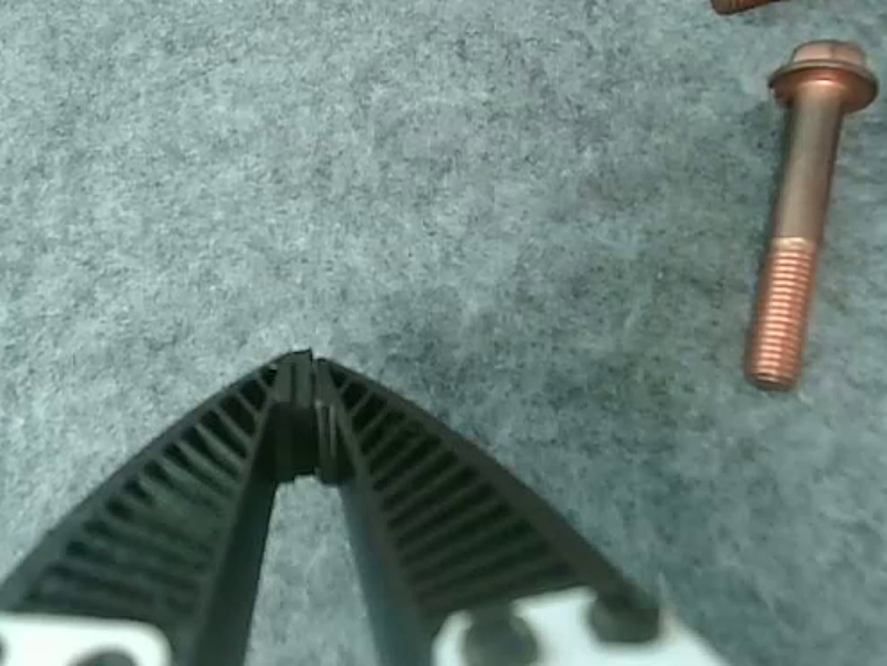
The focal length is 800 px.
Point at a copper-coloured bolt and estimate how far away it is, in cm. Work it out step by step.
Location: (823, 84)
Edge pixels: (798, 373), (826, 42)
Apparent size = √((826 − 798)² + (373 − 42)²) = 332 px
Real size ≈ 7.0 cm
Distance from the camera = focal length × real size / apparent size = 800 × 7.0 / 332 = 16.9 cm
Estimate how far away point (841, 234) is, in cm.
17.1
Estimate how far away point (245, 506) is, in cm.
9.8
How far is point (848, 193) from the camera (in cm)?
17.4
